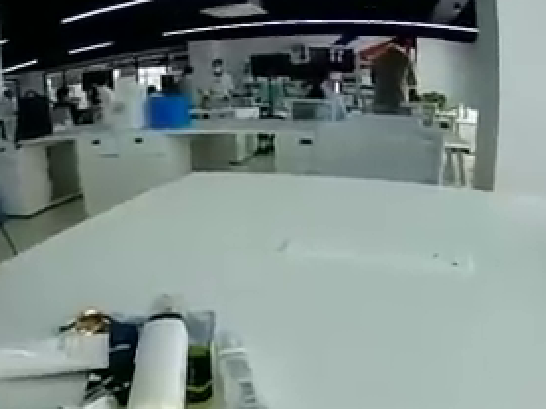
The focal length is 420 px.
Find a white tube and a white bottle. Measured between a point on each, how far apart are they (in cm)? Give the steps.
White tube: at (76, 352), depth ≈ 38.1 cm
White bottle: at (159, 386), depth ≈ 29.7 cm
Difference in the image plane ≈ 9.6 cm
Depth difference = 38.1 - 29.7 = 8.4 cm
Total distance = √(difference in the image plane² + depth difference²) = √(9.6² + 8.4²) = 12.8 cm
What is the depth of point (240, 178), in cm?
115.0
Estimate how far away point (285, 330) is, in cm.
43.0
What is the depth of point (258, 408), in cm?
28.6
